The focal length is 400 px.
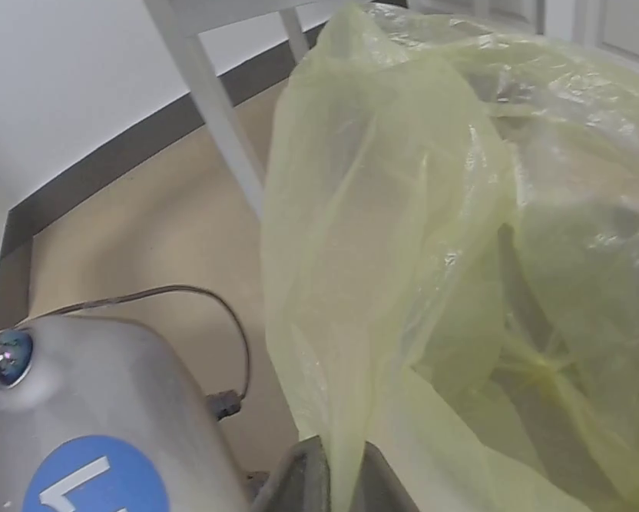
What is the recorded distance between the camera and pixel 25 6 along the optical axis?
58.8 centimetres

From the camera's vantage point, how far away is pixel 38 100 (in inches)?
28.06

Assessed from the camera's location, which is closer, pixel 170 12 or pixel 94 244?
pixel 170 12

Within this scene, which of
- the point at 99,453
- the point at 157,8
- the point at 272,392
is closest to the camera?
the point at 99,453

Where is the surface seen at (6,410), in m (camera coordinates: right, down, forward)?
(-0.211, 0.106, 0.218)

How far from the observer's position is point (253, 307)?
56.1cm

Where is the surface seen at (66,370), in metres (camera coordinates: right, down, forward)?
(-0.169, 0.078, 0.236)

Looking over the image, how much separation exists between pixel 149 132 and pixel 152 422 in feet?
2.713

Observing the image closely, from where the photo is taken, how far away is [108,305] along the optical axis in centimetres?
64.6

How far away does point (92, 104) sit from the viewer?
0.776 m

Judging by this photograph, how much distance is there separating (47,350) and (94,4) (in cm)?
75.0

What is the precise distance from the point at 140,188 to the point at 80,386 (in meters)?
0.719

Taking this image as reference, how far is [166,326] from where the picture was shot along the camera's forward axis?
0.584 m

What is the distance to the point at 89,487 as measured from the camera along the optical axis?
18.1 cm

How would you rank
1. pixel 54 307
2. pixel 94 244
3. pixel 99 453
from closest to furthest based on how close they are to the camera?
pixel 99 453, pixel 54 307, pixel 94 244

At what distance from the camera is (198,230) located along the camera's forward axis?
704 millimetres

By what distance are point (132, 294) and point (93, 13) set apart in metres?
0.576

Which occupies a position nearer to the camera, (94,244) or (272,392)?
(272,392)

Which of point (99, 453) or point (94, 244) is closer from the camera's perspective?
point (99, 453)

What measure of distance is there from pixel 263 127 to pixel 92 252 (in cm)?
46.0

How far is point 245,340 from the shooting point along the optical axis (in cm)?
52.8

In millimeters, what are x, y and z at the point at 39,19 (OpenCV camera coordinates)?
(-565, -465, 617)

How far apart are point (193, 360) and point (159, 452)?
34.0 cm
